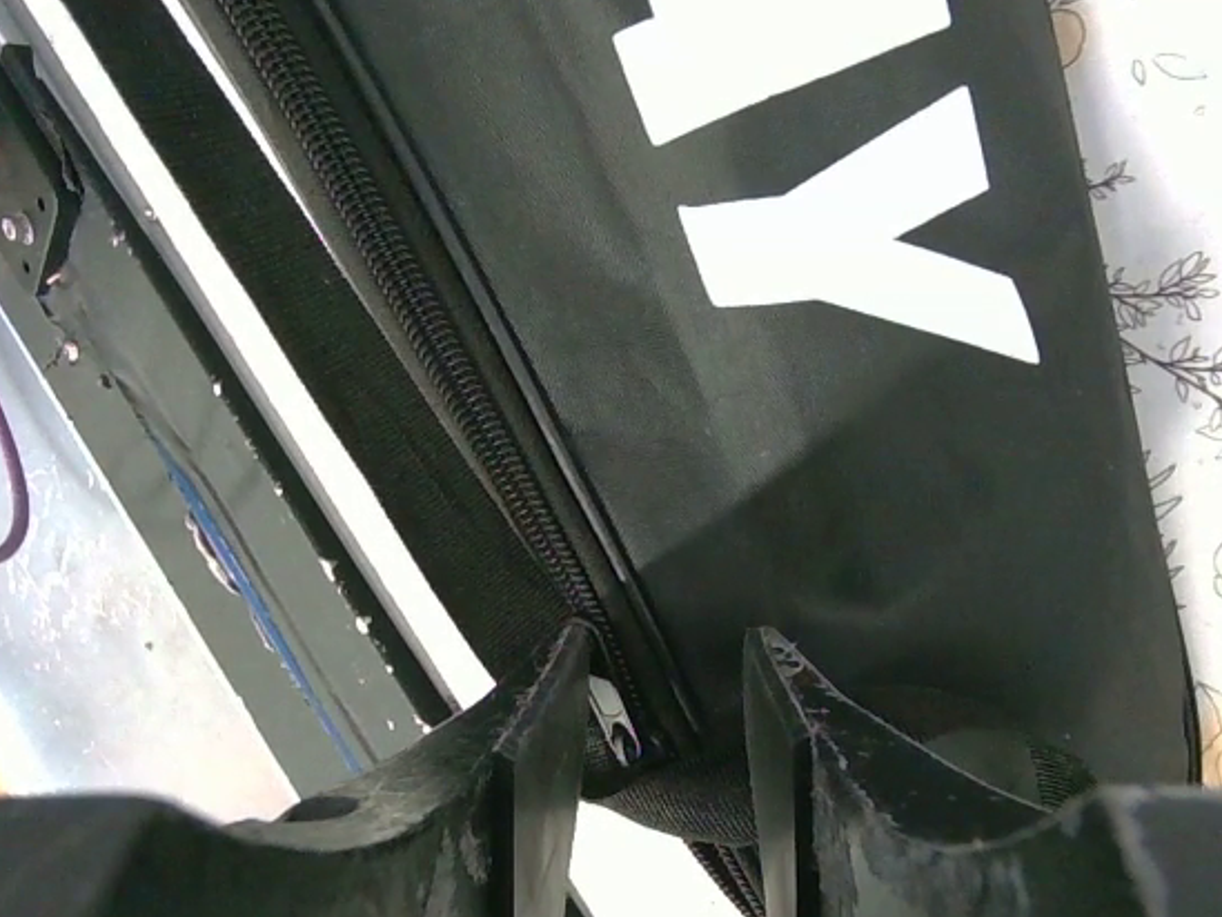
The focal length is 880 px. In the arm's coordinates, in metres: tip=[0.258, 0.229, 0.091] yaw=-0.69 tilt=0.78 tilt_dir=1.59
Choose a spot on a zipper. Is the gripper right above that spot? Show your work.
Zipper: pixel (257, 25)
Going straight down, the gripper lands at: (794, 561)
Error right in the image ≈ -0.094 m
Error up in the image ≈ 0.109 m
Image right, in the arm's axes = (cos(yaw), sin(yaw)) = (cos(-0.69), sin(-0.69)) = (0.771, -0.637)
Image up, in the arm's axes = (-sin(yaw), cos(yaw)) = (0.637, 0.771)
Move = error right × image right + error up × image up = -0.094 × (0.771, -0.637) + 0.109 × (0.637, 0.771) = (-0.003, 0.144) m
Target = tip + move = (0.258, 0.229) + (-0.003, 0.144) = (0.255, 0.373) m
Length of the move = √((-0.003)² + 0.144²) = 0.144 m
Lined up (within 0.02 m)? 0.144 ≥ 0.02, so no
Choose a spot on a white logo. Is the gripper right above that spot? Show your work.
White logo: pixel (920, 181)
Going straight down, the gripper lands at: (794, 561)
Error right in the image ≈ 0.020 m
Error up in the image ≈ 0.078 m
Image right, in the arm's axes = (cos(yaw), sin(yaw)) = (cos(-0.69), sin(-0.69)) = (0.771, -0.637)
Image up, in the arm's axes = (-sin(yaw), cos(yaw)) = (0.637, 0.771)
Move = error right × image right + error up × image up = 0.020 × (0.771, -0.637) + 0.078 × (0.637, 0.771) = (0.065, 0.047) m
Target = tip + move = (0.258, 0.229) + (0.065, 0.047) = (0.323, 0.276) m
Length of the move = √(0.065² + 0.047²) = 0.080 m
Lined up (within 0.02 m)? 0.080 ≥ 0.02, so no
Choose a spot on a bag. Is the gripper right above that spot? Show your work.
Bag: pixel (713, 337)
Going straight down, the gripper lands at: (794, 561)
Error right in the image ≈ -0.019 m
Error up in the image ≈ 0.048 m
Image right, in the arm's axes = (cos(yaw), sin(yaw)) = (cos(-0.69), sin(-0.69)) = (0.771, -0.637)
Image up, in the arm's axes = (-sin(yaw), cos(yaw)) = (0.637, 0.771)
Move = error right × image right + error up × image up = -0.019 × (0.771, -0.637) + 0.048 × (0.637, 0.771) = (0.016, 0.049) m
Target = tip + move = (0.258, 0.229) + (0.016, 0.049) = (0.274, 0.278) m
Length of the move = √(0.016² + 0.049²) = 0.052 m
Lined up (within 0.02 m)? 0.052 ≥ 0.02, so no
